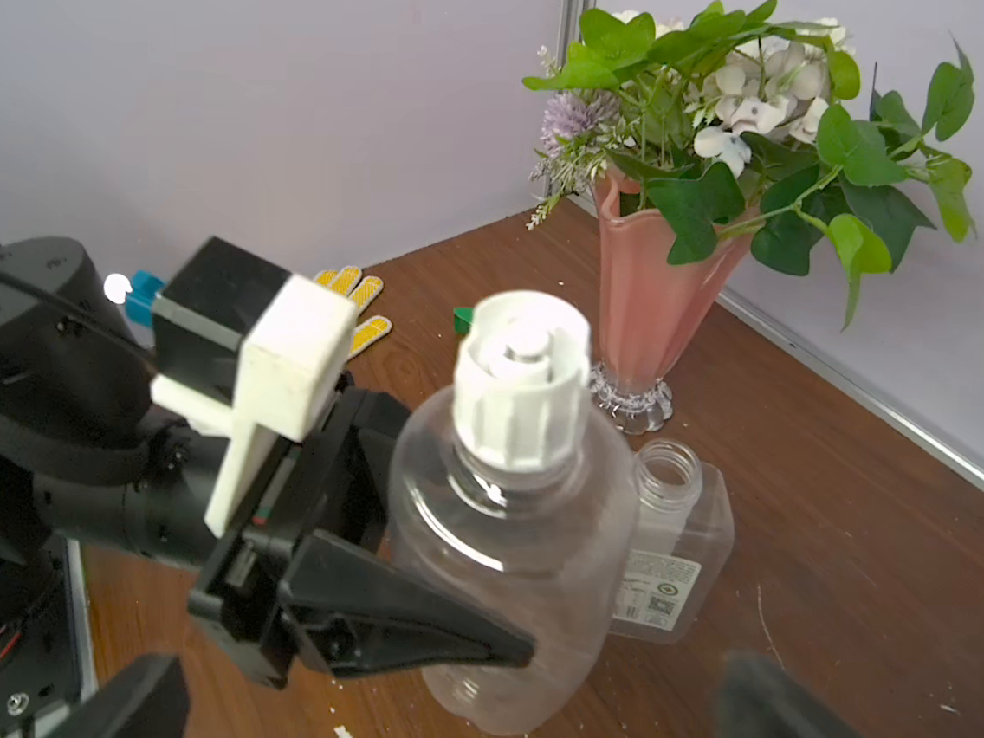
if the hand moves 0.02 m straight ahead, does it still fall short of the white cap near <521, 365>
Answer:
Yes.
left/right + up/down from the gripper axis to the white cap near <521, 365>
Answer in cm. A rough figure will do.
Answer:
2 cm right; 3 cm up.
